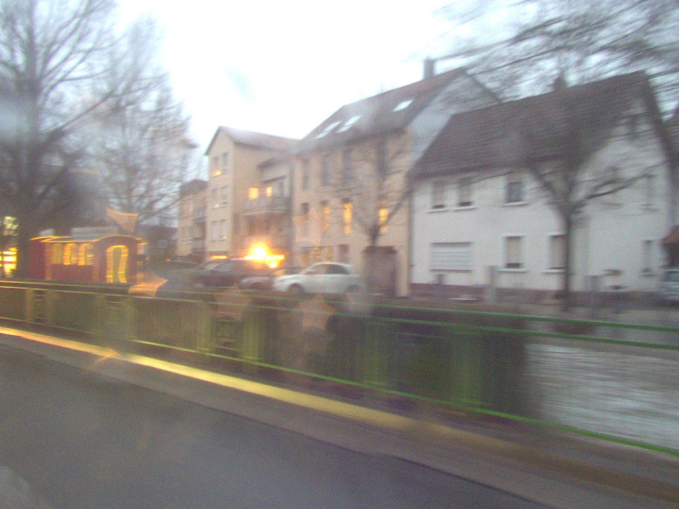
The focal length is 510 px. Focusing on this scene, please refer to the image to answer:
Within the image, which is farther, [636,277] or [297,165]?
[297,165]

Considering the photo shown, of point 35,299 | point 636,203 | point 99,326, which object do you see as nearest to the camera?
point 99,326

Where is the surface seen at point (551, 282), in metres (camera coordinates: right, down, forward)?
(9.05, 1.15, 21.97)

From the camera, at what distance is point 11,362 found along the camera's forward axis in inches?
450

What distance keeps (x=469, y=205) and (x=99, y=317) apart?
761 inches

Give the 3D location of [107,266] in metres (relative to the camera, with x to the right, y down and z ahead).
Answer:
(-7.66, 0.39, 16.97)

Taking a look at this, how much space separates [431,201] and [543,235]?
20.7ft

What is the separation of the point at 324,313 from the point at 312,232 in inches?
1088

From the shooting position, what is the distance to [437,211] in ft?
86.6

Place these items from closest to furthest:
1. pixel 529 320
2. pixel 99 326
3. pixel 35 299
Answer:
pixel 529 320, pixel 99 326, pixel 35 299

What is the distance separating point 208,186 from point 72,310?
37090mm

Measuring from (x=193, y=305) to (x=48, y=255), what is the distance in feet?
43.8

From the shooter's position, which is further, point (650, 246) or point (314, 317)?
point (650, 246)

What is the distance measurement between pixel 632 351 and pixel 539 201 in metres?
15.4

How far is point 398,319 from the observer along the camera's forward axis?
5.08m

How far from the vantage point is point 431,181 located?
26.8m

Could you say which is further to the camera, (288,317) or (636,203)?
(636,203)

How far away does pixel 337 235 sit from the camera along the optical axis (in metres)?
31.6

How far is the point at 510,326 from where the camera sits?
14.3ft

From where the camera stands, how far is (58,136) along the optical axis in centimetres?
1386

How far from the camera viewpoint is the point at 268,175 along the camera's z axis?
136 ft

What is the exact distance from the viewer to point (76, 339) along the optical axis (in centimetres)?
910

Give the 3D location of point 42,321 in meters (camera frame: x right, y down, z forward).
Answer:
(-6.08, 1.32, 10.57)
